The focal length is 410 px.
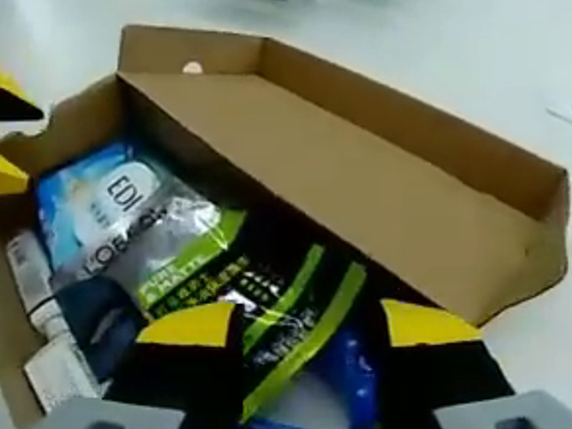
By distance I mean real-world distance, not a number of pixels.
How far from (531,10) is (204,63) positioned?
497 millimetres

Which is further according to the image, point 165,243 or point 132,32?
point 132,32

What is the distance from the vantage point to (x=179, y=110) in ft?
0.827

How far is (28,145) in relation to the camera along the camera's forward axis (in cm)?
26.3

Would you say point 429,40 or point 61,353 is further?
point 429,40

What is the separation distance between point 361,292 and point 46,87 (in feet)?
1.735

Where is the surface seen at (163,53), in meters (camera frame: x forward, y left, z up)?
(0.311, 0.103, 0.129)

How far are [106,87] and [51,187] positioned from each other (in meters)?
0.089

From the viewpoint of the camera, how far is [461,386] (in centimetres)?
6.9

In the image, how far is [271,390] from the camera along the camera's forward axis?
0.489 ft

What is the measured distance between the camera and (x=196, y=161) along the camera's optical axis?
0.797 feet

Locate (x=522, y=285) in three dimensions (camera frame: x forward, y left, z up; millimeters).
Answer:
(142, -91, -32)

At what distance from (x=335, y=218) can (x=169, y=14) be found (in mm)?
573

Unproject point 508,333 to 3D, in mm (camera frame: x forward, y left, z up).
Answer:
(213, -128, -77)

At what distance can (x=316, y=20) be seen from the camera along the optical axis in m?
0.516

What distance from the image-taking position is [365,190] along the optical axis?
0.715ft

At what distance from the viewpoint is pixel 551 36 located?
43.0 cm

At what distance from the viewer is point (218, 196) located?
23.5 centimetres

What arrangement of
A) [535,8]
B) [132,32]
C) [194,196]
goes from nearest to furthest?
[194,196]
[132,32]
[535,8]

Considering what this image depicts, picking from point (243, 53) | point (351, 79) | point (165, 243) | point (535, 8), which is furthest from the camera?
point (535, 8)

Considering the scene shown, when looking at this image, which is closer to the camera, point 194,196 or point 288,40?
point 194,196

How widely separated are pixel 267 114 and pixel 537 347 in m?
0.242

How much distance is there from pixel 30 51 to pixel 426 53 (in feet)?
2.145
